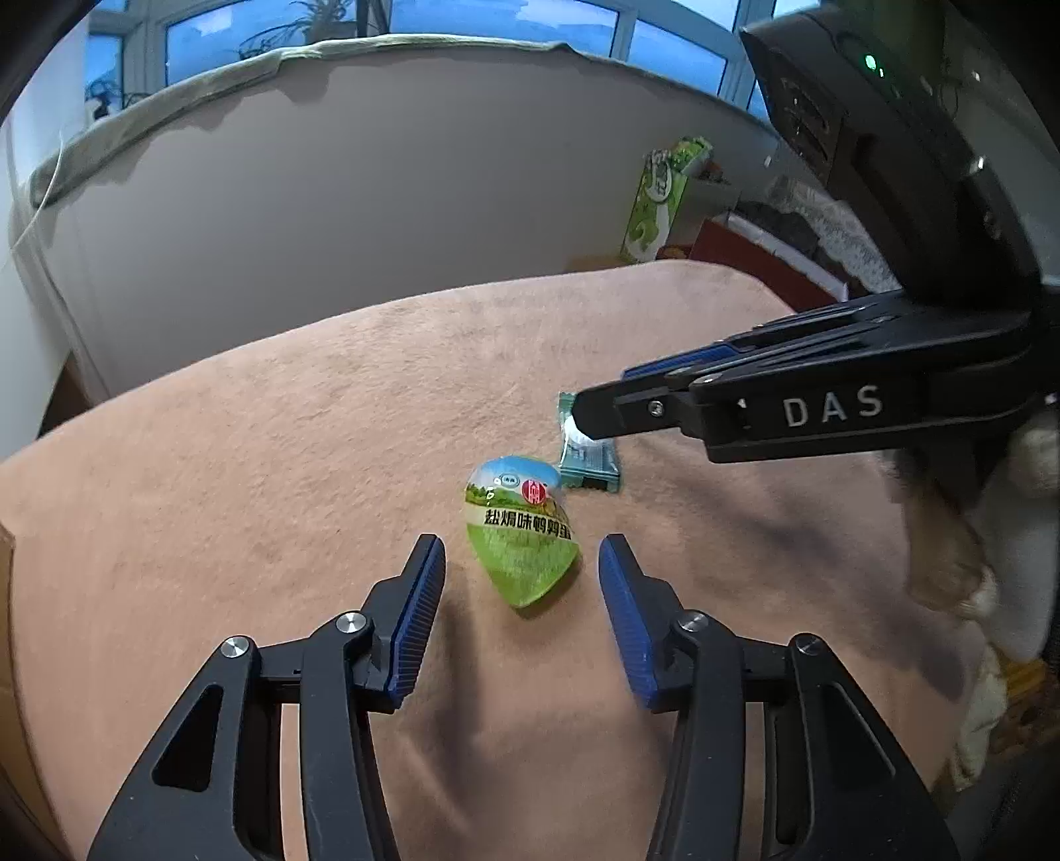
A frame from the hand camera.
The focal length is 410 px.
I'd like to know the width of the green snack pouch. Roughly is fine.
roughly 3 centimetres
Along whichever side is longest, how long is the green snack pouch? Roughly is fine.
roughly 5 centimetres
